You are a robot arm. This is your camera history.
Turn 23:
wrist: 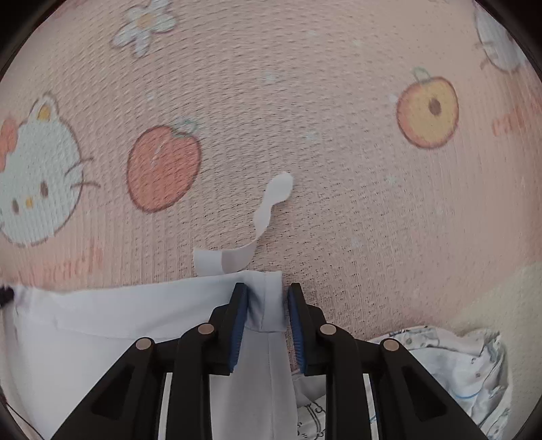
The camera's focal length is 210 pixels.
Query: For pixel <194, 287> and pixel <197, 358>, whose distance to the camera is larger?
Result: pixel <194, 287>
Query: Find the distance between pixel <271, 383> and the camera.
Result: about 0.113 m
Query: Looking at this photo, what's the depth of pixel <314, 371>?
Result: about 0.062 m
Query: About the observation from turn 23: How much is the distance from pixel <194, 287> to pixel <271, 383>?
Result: about 0.083 m
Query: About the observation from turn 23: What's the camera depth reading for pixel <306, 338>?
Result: about 0.072 m
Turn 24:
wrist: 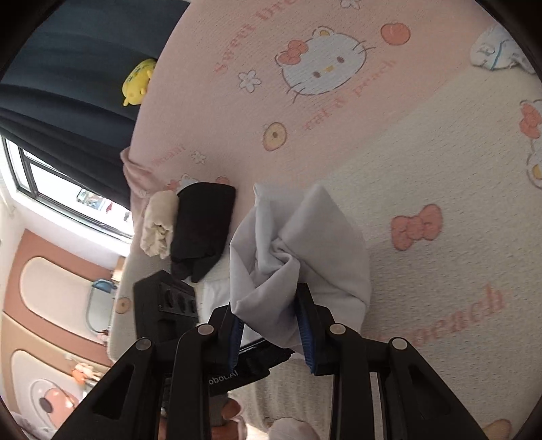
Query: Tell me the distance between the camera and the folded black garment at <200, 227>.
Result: about 0.450 m
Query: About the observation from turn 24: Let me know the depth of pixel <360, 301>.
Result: about 0.128 m
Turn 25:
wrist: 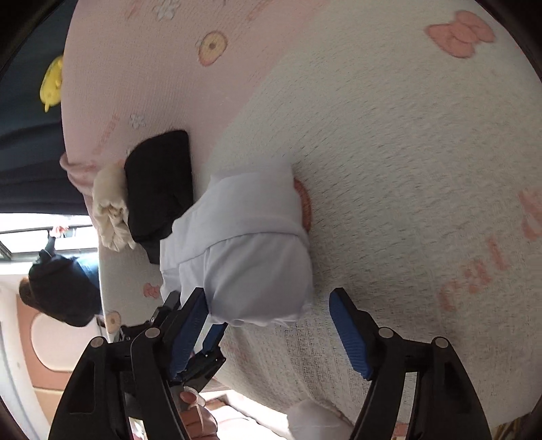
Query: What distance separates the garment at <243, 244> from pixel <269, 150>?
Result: about 0.096 m
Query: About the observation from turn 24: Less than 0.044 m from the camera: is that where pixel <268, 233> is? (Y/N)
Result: N
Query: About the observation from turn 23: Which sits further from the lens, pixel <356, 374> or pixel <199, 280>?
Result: pixel <199, 280>
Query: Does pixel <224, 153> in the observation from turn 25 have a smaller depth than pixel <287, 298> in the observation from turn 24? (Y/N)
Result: N
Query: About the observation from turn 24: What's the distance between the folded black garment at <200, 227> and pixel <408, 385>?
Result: about 0.460 m
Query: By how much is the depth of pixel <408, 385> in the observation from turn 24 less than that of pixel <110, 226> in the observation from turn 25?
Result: 0.293 m
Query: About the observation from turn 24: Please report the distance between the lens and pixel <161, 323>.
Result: about 0.114 m
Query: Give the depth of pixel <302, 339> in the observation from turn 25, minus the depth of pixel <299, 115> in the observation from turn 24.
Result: -0.213 m
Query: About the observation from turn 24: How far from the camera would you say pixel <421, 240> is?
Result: about 0.146 m
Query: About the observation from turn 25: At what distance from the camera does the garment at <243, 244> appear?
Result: about 0.113 m
